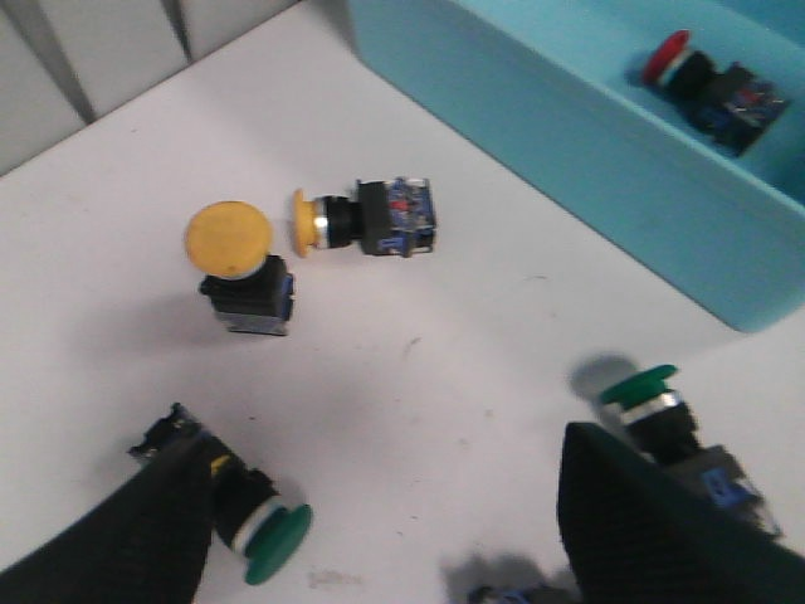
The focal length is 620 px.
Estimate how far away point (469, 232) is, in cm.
35.3
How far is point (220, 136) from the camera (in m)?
0.387
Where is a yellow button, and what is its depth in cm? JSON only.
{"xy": [228, 238], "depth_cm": 26.6}
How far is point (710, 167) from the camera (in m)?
0.255
